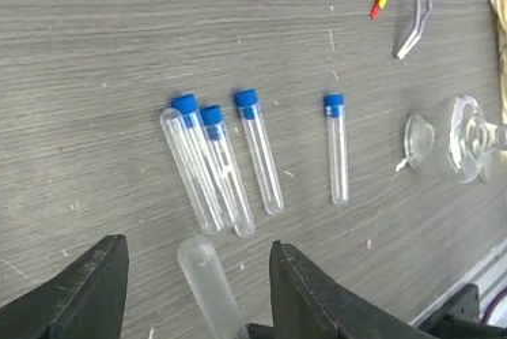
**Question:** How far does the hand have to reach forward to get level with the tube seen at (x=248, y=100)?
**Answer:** Approximately 6.7 inches.

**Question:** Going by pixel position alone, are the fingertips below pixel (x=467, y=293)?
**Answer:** No.

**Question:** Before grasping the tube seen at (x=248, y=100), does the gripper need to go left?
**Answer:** no

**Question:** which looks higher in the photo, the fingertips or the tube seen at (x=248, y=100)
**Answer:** The tube seen at (x=248, y=100).

